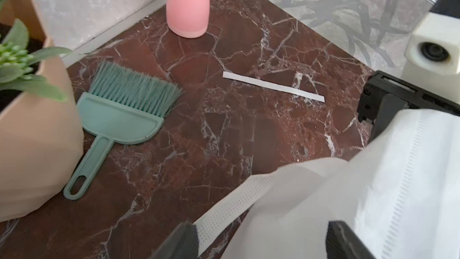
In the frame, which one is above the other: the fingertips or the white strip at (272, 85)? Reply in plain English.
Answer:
The white strip at (272, 85) appears above the fingertips in the frame.
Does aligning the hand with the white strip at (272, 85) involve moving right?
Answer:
yes
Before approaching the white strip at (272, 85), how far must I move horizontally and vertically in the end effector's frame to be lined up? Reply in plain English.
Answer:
Aligning the claw with the white strip at (272, 85) in the gripper's frame takes 2.3 cm right and 9.5 cm down.
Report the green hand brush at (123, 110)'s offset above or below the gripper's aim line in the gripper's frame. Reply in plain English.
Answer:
For the arm to point straight at the green hand brush at (123, 110), its up/down shift in the gripper frame is 7.7 cm down.
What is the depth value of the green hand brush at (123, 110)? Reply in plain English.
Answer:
The green hand brush at (123, 110) sits about 35.0 cm away.
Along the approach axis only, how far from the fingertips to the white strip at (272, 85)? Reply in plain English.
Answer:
About 38.5 cm along the axis.
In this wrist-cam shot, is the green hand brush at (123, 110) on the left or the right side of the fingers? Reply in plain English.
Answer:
Left, as far as I can tell.
